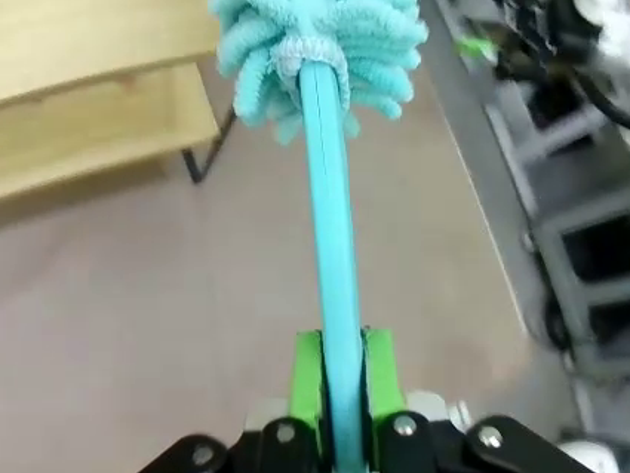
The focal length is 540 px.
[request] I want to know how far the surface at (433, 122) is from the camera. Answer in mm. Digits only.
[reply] 811
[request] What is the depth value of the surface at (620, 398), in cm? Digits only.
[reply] 213.5
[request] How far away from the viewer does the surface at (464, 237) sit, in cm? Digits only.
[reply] 79.1
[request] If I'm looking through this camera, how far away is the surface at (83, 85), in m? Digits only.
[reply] 0.297
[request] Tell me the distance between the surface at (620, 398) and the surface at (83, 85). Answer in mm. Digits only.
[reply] 2545
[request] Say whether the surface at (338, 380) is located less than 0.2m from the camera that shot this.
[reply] Yes
